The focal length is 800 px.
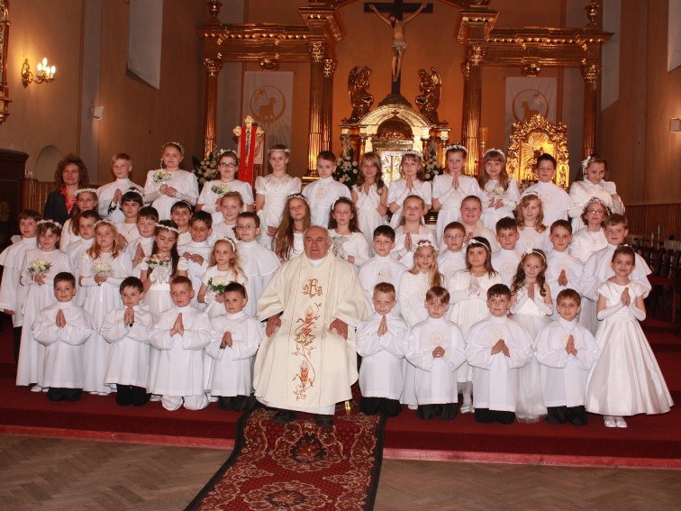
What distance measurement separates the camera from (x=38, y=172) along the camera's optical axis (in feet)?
42.3

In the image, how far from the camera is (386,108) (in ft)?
56.8

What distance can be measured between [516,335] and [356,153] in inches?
452

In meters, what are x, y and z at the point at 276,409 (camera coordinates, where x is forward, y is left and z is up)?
(6.48, 0.53, -1.26)

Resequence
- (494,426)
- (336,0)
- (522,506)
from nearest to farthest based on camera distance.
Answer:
(522,506) → (494,426) → (336,0)

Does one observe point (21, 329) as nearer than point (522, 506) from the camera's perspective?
No

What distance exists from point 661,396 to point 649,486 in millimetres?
1110

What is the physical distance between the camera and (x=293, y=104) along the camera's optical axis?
19528mm

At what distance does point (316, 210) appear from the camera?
8458mm

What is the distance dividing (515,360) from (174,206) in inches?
142

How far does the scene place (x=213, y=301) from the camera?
23.3ft

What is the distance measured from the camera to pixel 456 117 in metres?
19.7

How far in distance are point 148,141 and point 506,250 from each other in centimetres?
1099

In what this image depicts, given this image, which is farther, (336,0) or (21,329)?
(336,0)

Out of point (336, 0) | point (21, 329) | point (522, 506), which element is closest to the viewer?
point (522, 506)

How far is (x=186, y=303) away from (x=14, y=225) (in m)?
5.98

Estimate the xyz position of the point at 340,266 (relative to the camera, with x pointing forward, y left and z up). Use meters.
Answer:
(6.55, 0.00, -0.09)

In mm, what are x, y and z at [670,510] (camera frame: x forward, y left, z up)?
(5202, -2142, -1654)

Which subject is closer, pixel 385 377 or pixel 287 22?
pixel 385 377

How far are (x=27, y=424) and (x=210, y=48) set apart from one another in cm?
1380

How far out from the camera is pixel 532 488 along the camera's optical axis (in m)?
5.57

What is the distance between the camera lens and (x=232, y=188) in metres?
8.25

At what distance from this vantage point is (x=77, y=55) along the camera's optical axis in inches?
526
